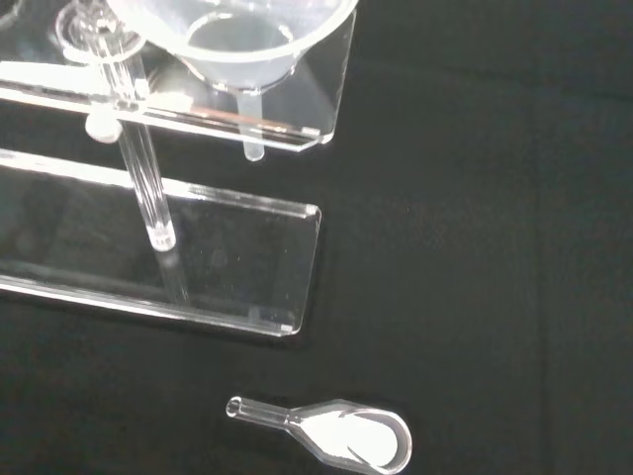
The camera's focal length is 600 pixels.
Can you measure pixel x=212, y=377 to the funnel bowl at x=237, y=39?
[A] 21cm
[B] 38cm
[A] 21cm

Compare the depth of pixel x=554, y=174 and the shelf at x=296, y=115; which is closer to the camera?
[A] pixel x=554, y=174
[B] the shelf at x=296, y=115
[B] the shelf at x=296, y=115

Check if the funnel bowl at x=237, y=39 is closer to camera than pixel x=426, y=311.
[A] No
[B] Yes
[B] Yes

Of the two, pixel x=616, y=382 and pixel x=12, y=35, which one is farther back?
[A] pixel x=12, y=35
[B] pixel x=616, y=382
[B] pixel x=616, y=382

So how far away from us is pixel x=273, y=369 in this picture?
[A] 37cm
[B] 61cm
[C] 100cm
[A] 37cm

How long would a straight line from the shelf at x=296, y=115 to pixel x=426, y=311 be?
[A] 45cm
[B] 31cm
[C] 21cm
[C] 21cm

Check: pixel x=212, y=377 nearer than 20cm to camera?
[A] No
[B] Yes
[A] No

Estimate how far pixel x=12, y=35 lies from pixel x=253, y=247 in the physical scene.
[A] 13cm
[B] 33cm
[C] 21cm
[D] 54cm
[C] 21cm

